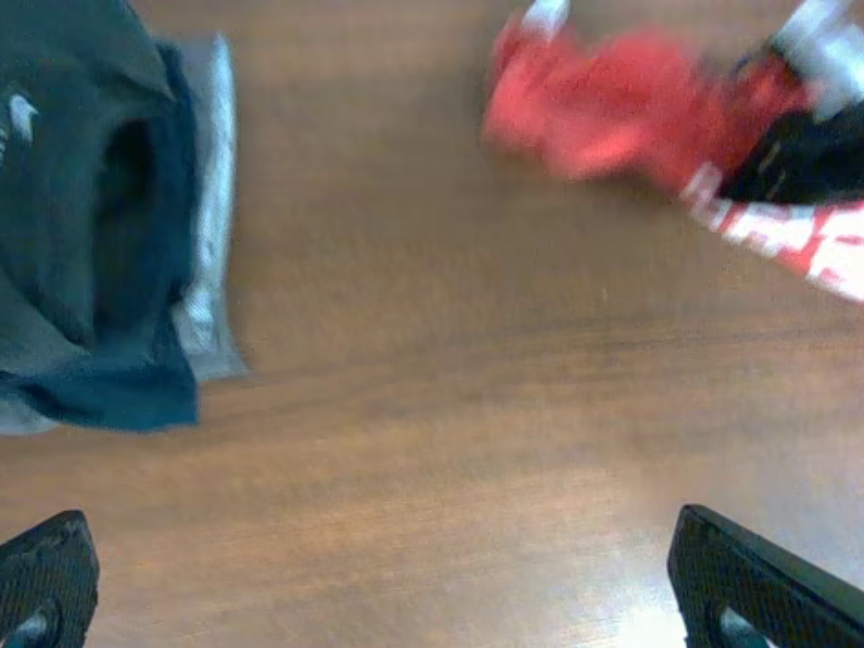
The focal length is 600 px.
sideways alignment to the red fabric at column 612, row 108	right by 6.5 in
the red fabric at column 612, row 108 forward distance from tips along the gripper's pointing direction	15.3 in
